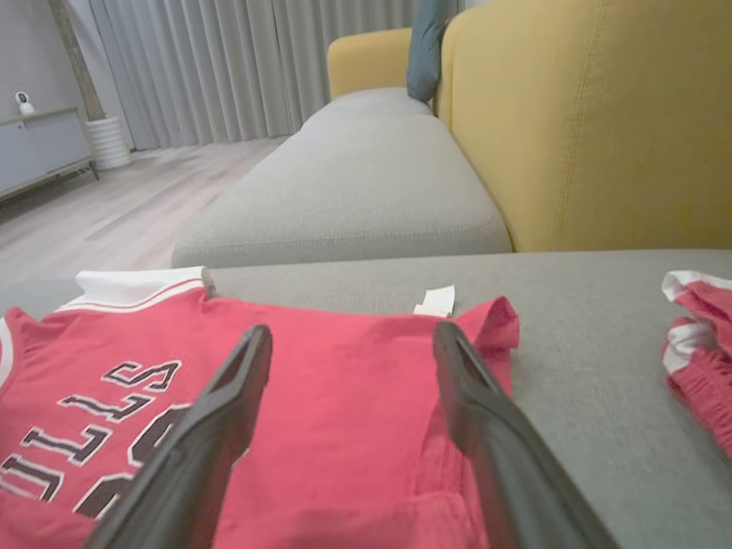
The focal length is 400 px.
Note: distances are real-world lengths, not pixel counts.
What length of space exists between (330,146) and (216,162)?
2.19m

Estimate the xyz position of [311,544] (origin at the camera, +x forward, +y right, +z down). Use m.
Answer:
(0.142, -0.020, 0.101)

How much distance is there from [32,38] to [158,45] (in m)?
0.97

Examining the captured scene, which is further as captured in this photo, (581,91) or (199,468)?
(581,91)

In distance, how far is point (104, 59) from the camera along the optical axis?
3506mm

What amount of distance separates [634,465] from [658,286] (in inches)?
8.14

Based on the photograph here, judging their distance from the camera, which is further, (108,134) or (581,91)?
(108,134)

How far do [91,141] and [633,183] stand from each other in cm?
344.8

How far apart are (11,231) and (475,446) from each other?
8.715 ft

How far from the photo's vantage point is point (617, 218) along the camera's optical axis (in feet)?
1.67

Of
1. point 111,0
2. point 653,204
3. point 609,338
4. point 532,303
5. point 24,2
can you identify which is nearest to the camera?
point 609,338

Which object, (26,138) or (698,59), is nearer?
(698,59)

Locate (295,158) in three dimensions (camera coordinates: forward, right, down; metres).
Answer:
(1.006, -0.174, -0.284)

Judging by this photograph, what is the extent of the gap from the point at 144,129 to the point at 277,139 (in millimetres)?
1334

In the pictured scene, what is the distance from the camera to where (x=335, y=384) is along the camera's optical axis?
25.6cm

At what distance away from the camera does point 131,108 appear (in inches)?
146.34

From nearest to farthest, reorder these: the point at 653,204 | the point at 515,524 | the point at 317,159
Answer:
the point at 515,524 < the point at 653,204 < the point at 317,159

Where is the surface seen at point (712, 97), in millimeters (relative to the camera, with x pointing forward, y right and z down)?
(441, 367, -187)

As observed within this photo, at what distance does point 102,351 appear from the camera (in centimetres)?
31.5

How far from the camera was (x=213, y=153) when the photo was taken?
3.33m

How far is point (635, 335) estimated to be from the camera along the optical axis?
283 mm

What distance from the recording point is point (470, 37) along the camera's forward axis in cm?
110.1

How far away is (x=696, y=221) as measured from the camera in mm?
501
